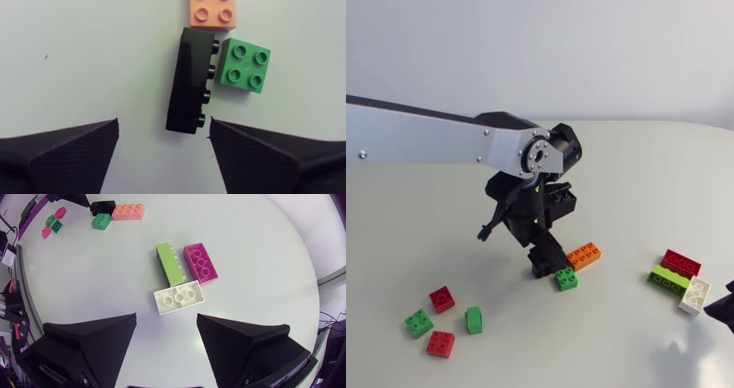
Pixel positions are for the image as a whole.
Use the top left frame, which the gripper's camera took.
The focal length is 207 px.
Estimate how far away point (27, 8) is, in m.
0.158
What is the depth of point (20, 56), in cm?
16.0
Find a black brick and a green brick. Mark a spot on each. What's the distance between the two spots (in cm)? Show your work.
Black brick: at (190, 81), depth ~ 12.3 cm
Green brick: at (245, 67), depth ~ 13.0 cm
Difference in the image plane ~ 3.9 cm
Depth difference = 13.0 - 12.3 = 0.7 cm
Straight-line distance = sqrt(difference in the image plane**2 + depth difference**2) = sqrt(3.9**2 + 0.7**2) = 4.0 cm
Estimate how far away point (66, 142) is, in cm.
6.6
